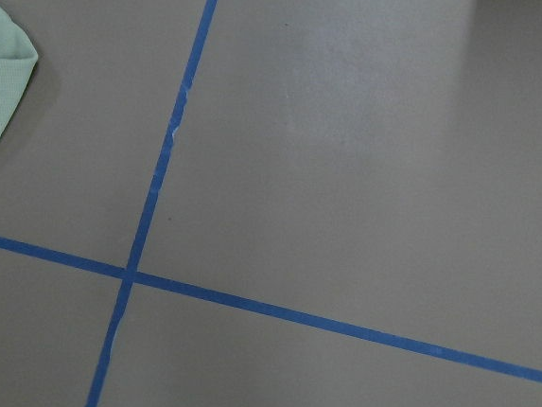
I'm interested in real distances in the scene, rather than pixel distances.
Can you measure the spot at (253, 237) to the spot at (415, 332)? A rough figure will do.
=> 167 mm.
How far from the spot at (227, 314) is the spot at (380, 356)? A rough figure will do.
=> 140 mm.
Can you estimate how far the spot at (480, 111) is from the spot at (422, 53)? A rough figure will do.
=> 78 mm.
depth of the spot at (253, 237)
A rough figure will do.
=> 395 mm.
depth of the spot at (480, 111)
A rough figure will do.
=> 410 mm.
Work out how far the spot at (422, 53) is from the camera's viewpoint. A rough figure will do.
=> 417 mm.
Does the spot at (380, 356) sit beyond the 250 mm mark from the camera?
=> Yep.
